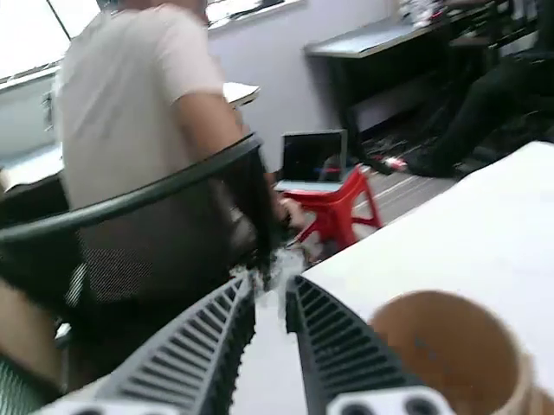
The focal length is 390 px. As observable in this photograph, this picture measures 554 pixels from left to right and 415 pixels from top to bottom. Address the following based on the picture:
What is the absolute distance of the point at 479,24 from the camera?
209.2cm

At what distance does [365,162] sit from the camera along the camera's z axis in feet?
8.32

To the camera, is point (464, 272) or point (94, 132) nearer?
point (464, 272)

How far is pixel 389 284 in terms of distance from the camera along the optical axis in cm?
50.5

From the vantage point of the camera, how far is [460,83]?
2.29 meters

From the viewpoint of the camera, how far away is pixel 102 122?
690mm

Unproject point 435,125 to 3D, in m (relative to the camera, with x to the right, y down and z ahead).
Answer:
(1.021, -0.540, 2.536)

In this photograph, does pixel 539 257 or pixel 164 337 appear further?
pixel 539 257

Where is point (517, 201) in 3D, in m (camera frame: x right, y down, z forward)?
(0.354, -0.011, 0.581)

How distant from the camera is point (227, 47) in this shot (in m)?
2.27

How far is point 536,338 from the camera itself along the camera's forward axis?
1.269 ft

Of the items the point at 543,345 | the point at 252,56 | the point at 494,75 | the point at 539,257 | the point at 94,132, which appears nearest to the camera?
the point at 543,345

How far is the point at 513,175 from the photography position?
641mm

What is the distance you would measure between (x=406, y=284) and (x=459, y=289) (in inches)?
2.38

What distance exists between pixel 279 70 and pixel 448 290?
2.20 meters

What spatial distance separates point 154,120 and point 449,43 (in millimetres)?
2050

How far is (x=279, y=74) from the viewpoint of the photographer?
244.9 centimetres

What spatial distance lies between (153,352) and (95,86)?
701 millimetres

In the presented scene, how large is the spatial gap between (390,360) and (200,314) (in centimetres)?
4.9

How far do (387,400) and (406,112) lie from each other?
9.597ft

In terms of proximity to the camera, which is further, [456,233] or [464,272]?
[456,233]

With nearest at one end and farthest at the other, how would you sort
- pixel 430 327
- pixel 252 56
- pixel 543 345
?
pixel 430 327
pixel 543 345
pixel 252 56

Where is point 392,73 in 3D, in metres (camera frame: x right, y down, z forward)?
(0.756, -0.893, 2.586)
